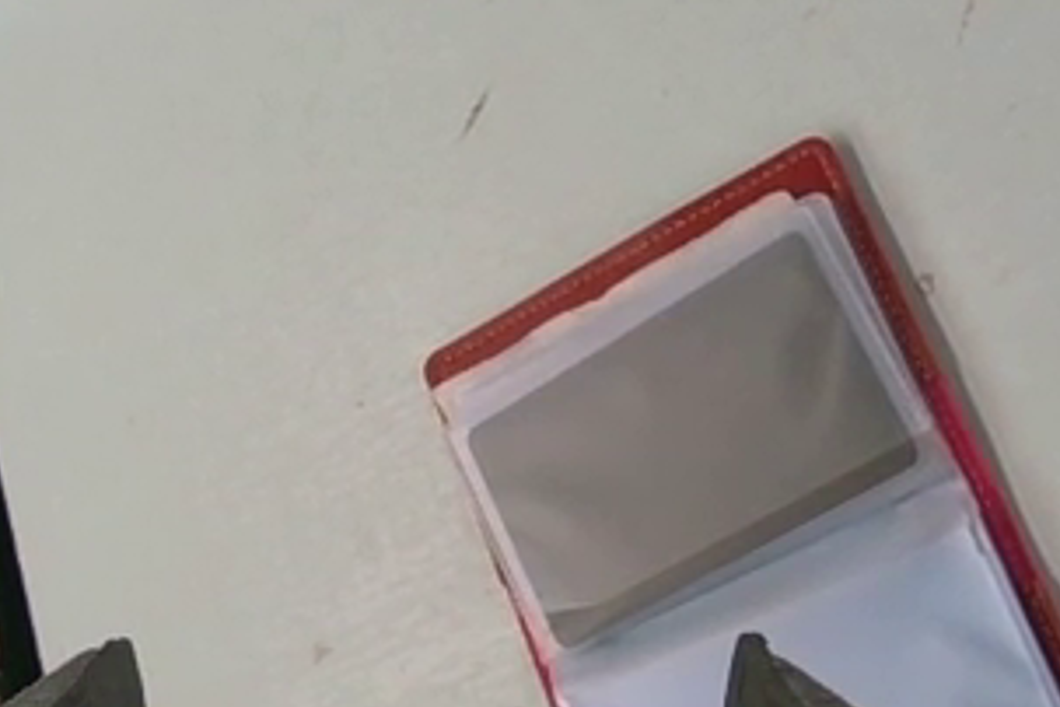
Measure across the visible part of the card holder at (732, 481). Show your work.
Real span ~ 10.2 cm
Edge pixels: (539, 672), (1004, 497)
Apparent span = sqrt((1004 - 539)**2 + (672 - 497)**2) = 497 px
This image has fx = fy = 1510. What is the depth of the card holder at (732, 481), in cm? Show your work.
Distance = focal length * real span / apparent span = 1510 * 10.2 / 497 = 31.0 cm
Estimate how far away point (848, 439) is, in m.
0.30
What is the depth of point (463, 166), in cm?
36.0
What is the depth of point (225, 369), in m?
0.39
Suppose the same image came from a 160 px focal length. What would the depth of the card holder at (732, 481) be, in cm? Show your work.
Distance = focal length * real span / apparent span = 160 * 10.2 / 497 = 3.3 cm
